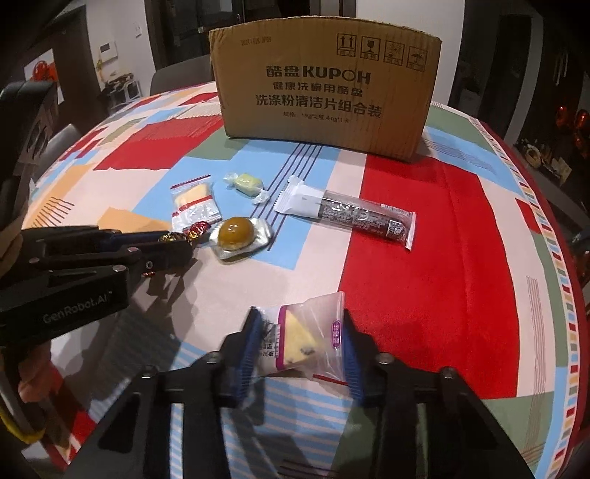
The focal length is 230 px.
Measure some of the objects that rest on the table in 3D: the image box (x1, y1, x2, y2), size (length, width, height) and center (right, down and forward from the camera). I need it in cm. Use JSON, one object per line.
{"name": "clear plastic snack tube", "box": [274, 176, 416, 250], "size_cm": [10.8, 2.7, 1.7], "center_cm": [3.9, -2.1, 16.7]}

